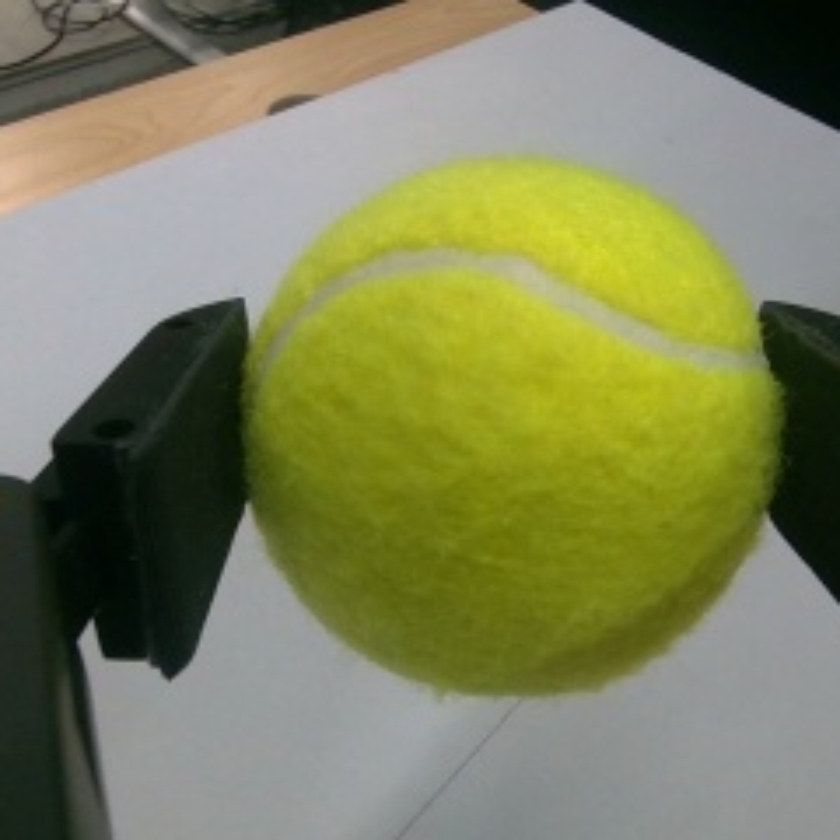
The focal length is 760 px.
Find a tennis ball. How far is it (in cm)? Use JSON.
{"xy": [516, 397], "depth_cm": 7.9}
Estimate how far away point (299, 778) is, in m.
0.203
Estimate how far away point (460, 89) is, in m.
0.464
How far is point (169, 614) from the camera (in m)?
0.081
